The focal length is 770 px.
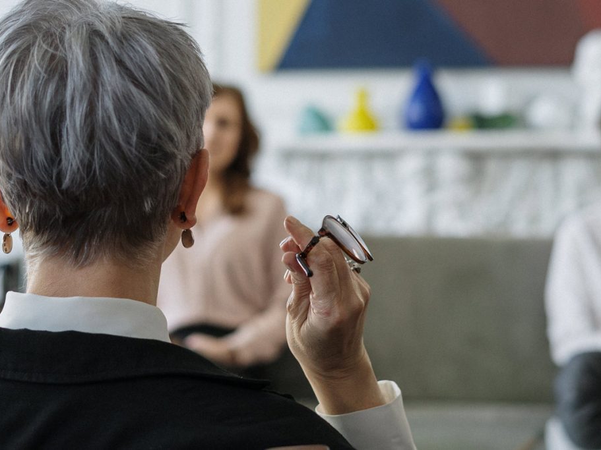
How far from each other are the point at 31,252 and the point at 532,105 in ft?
9.25

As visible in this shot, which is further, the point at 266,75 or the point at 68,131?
the point at 266,75

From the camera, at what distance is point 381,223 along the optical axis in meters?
3.33

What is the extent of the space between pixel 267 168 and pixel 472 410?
157 cm

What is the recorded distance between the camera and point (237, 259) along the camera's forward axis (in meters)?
2.40

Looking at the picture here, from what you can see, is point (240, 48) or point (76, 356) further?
point (240, 48)

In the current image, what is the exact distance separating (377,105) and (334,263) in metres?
2.67

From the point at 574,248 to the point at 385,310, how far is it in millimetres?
627

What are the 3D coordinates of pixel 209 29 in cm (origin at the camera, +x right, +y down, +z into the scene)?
(-41, -88, 349)

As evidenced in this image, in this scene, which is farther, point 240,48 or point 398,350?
point 240,48

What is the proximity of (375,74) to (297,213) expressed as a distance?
0.69 metres

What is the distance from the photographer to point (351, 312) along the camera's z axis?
78cm

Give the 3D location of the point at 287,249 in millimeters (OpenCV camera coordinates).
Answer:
(-12, 24, 769)

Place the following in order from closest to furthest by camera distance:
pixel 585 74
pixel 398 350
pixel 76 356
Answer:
pixel 76 356 → pixel 398 350 → pixel 585 74

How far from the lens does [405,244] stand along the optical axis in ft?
8.26

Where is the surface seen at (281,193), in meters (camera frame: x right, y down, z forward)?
(-0.09, -0.14, 3.44)

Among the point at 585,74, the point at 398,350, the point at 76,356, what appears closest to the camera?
the point at 76,356

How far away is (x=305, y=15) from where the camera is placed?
3.38 meters

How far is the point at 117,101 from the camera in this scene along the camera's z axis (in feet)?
2.25

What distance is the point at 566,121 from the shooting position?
3153mm

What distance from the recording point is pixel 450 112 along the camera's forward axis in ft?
10.8

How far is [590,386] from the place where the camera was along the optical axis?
1.94 m

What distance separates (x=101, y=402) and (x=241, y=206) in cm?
181
